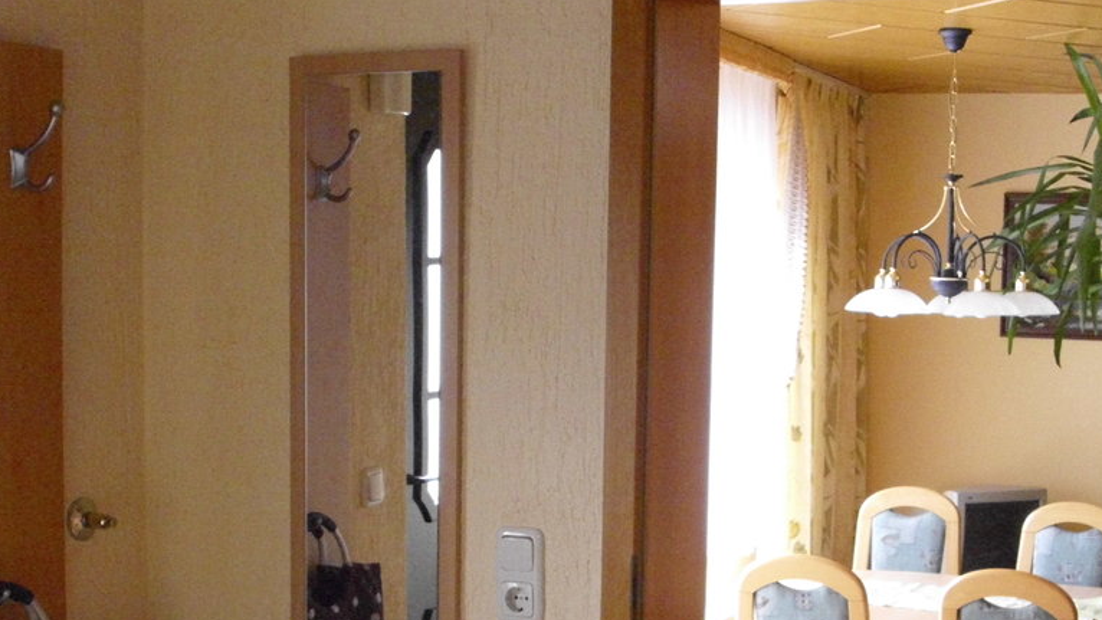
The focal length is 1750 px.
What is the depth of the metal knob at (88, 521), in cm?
278.3
